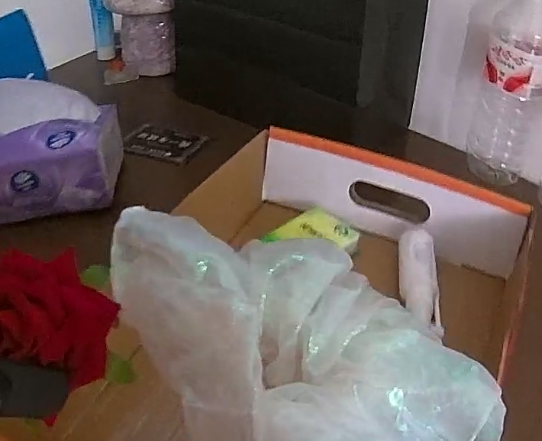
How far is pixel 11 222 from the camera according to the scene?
474 millimetres

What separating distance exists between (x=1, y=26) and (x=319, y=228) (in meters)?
0.358

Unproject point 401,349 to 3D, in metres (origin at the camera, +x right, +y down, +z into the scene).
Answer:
(0.036, 0.035, 0.150)

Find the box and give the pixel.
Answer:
(417, 189)

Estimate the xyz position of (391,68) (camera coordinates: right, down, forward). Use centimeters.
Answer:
(11.6, -15.1, 53.6)

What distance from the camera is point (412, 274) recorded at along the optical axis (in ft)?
1.293

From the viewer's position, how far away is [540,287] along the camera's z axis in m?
0.428

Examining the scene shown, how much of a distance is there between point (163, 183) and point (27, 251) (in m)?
0.140

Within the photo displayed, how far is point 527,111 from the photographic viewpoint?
1.609 ft

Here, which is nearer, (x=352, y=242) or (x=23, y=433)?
(x=23, y=433)

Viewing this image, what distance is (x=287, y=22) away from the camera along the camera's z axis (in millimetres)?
517

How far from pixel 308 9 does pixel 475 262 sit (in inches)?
10.40

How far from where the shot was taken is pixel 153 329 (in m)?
0.160

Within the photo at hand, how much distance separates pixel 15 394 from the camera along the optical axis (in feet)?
0.491

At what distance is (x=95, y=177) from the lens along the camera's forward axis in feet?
1.493

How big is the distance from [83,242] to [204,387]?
338 mm

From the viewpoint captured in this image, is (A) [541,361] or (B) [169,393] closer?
(B) [169,393]

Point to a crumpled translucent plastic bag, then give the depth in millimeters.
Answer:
(309, 342), 152 millimeters

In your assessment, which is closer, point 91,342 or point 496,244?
point 91,342
